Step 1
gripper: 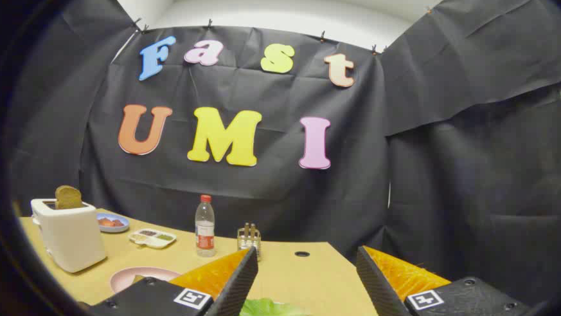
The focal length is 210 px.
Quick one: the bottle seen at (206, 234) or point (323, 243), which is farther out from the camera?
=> point (323, 243)
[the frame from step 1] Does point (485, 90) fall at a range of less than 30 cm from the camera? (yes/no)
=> no
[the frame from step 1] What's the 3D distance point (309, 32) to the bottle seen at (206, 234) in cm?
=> around 148.4 cm
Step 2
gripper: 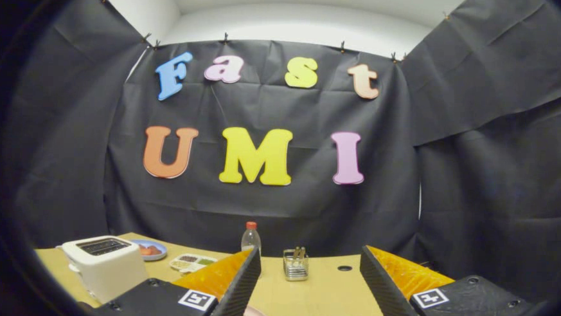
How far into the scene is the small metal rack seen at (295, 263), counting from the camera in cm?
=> around 59.0 cm
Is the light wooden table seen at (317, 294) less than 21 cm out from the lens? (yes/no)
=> no
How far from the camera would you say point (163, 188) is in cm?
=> around 97.0 cm
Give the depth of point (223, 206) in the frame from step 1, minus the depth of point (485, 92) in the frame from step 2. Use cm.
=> 50.3 cm
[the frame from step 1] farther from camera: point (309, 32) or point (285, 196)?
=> point (309, 32)
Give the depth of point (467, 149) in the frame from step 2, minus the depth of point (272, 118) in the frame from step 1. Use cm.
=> -47.6 cm
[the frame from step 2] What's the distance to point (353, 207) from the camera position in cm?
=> around 100.1 cm
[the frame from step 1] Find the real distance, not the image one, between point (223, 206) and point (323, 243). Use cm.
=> around 51.4 cm
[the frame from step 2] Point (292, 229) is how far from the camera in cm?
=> around 97.5 cm
